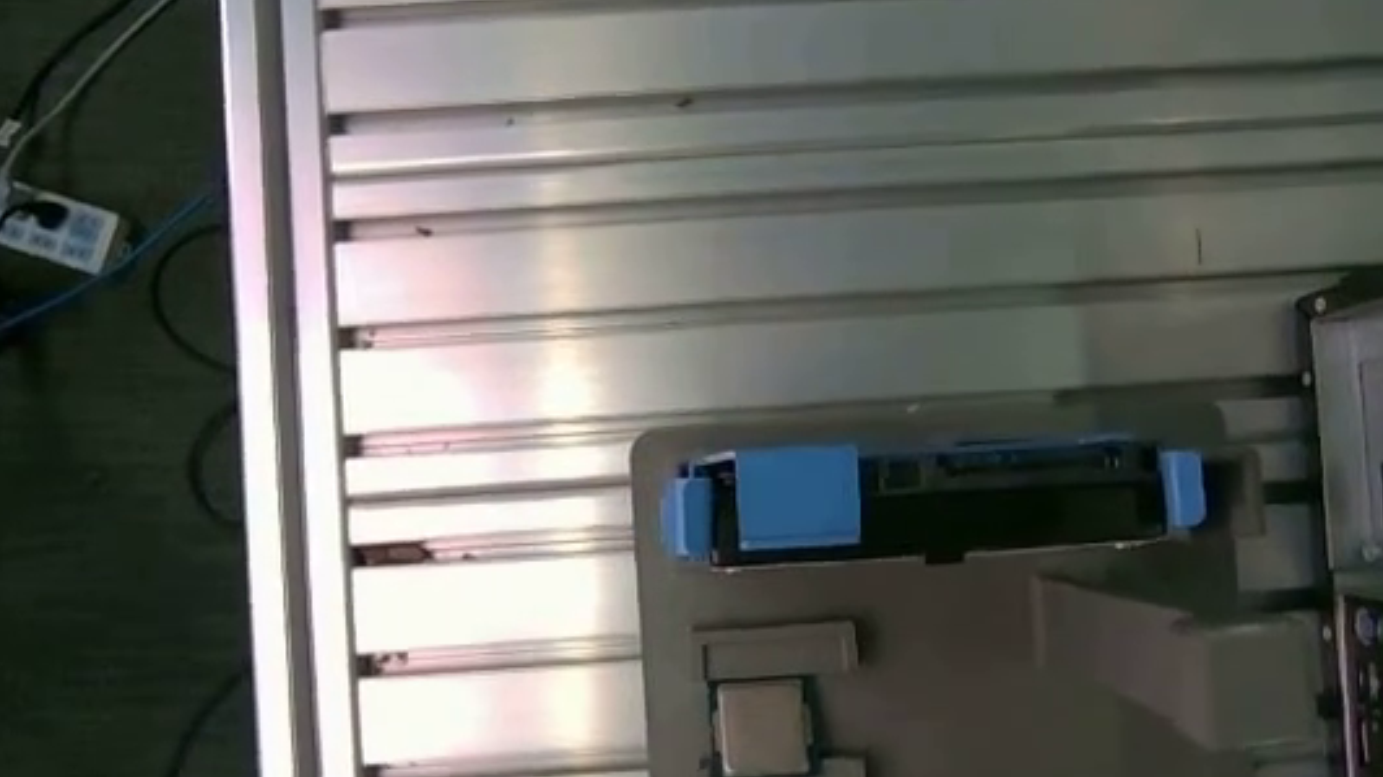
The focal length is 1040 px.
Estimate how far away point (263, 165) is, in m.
0.376
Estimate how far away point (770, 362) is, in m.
0.380
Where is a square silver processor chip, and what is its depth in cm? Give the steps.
Pixel: (760, 723)
Edge pixels: (759, 683), (765, 776)
Size in the image = √((765 − 759)² + (776 − 683)²) = 93 px
Real size ≈ 3.2 cm
Distance = focal length × real size ÷ size in the image = 1040 × 3.2 ÷ 93 = 35.8 cm
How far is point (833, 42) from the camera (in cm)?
38.6
